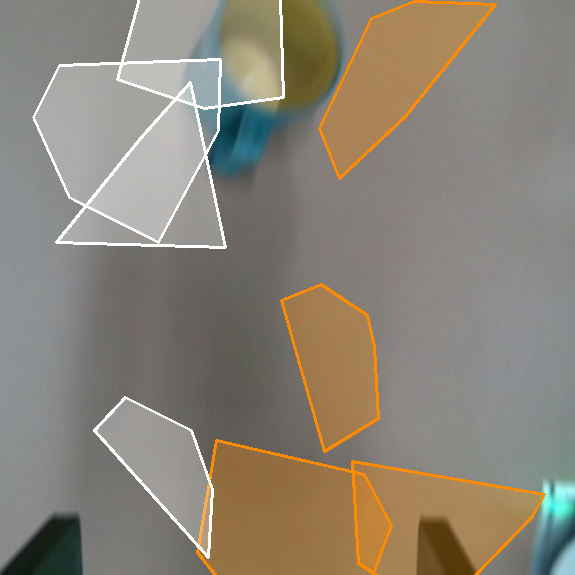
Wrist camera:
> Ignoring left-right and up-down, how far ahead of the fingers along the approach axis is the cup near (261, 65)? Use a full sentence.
Looking down the gripper's axis, the fingertips are behind the cup near (261, 65) by 25.8 cm.
